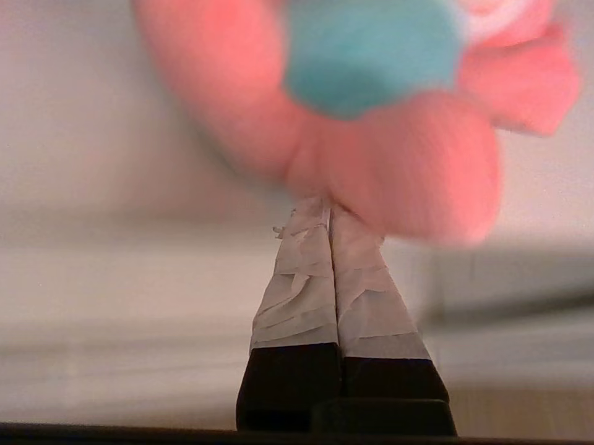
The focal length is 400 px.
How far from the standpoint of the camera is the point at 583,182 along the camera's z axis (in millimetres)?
287

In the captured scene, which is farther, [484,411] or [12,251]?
[484,411]

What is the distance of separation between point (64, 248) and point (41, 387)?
195 millimetres

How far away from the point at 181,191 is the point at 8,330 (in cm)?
32.0

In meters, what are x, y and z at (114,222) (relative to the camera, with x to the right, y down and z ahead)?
(-0.290, -0.001, 0.625)

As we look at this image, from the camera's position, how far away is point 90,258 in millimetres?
593

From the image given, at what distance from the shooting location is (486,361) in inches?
25.81

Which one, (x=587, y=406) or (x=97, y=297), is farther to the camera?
(x=587, y=406)

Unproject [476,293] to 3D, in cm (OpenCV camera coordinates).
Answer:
(31.6, 12.5, 71.5)

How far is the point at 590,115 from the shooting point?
0.326 metres

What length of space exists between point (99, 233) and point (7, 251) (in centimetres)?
12.3

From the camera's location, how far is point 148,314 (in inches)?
23.41

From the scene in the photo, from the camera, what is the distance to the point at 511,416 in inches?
33.83

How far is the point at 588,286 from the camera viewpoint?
513 millimetres

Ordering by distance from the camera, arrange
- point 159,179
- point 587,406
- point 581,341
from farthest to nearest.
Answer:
point 587,406
point 159,179
point 581,341

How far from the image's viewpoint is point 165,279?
24.48 inches

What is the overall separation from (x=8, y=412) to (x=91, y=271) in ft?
0.670

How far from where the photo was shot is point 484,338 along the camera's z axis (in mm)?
631

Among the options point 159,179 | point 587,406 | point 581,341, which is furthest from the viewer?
point 587,406

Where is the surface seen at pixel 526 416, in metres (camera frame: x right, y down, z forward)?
(0.499, 0.422, 0.874)

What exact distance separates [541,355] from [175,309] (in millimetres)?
536

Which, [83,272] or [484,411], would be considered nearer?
[83,272]

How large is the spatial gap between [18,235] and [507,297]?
752mm
